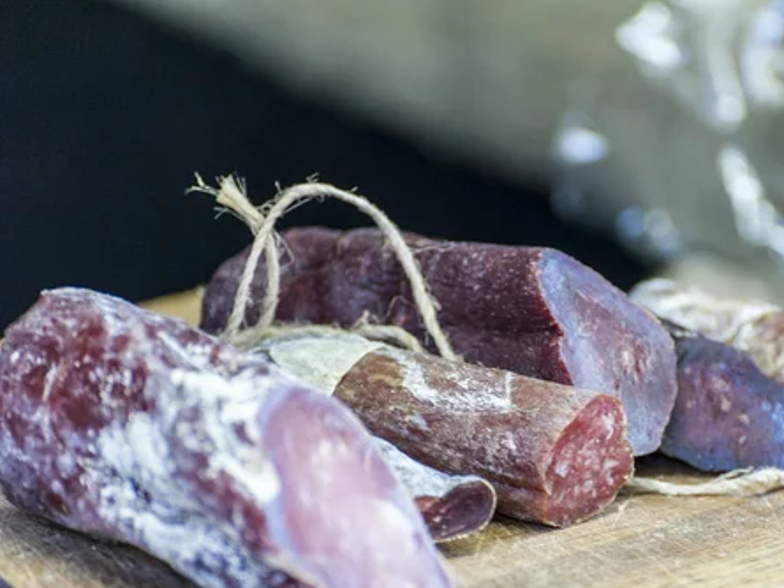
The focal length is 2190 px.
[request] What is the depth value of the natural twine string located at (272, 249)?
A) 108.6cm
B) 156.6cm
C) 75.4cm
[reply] C
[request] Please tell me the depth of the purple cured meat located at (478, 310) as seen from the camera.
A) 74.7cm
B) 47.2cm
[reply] A
